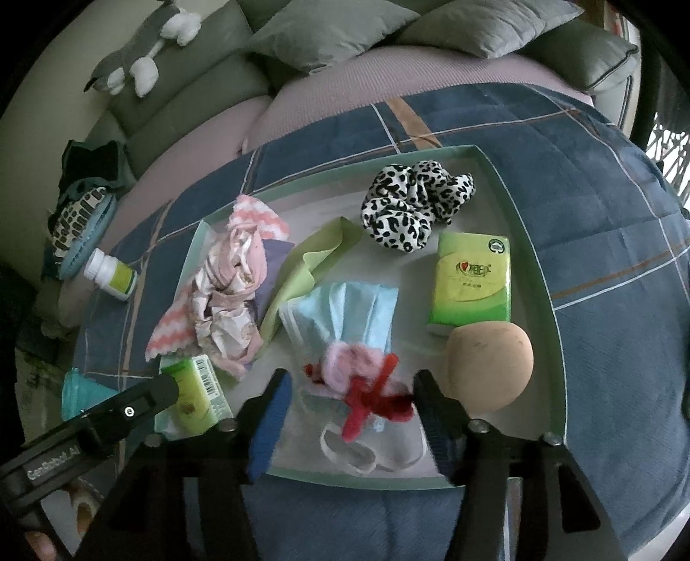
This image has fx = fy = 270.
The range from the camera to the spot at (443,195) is 16.6 centimeters.
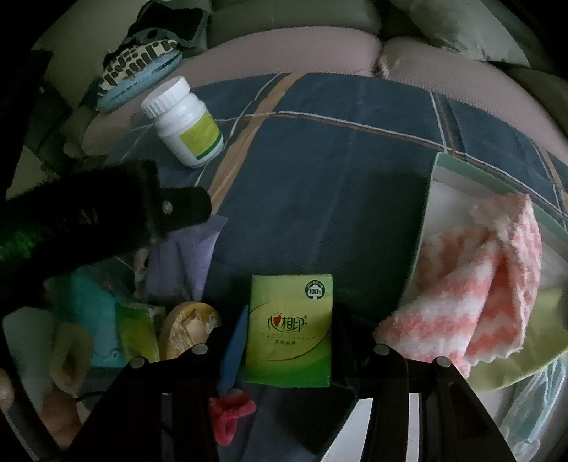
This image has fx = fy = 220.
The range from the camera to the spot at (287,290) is 11.5 centimeters.
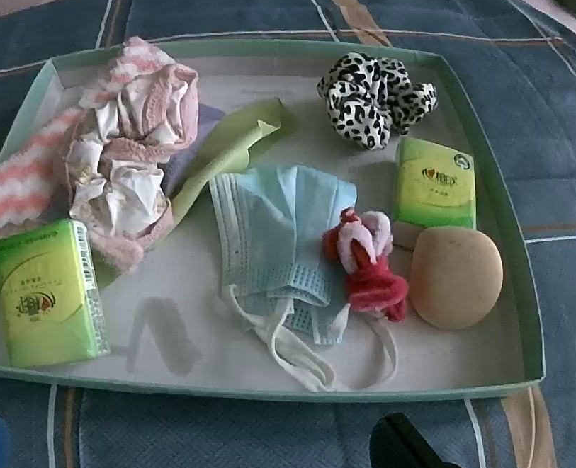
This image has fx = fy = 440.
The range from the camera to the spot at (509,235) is 21.9 centimeters.
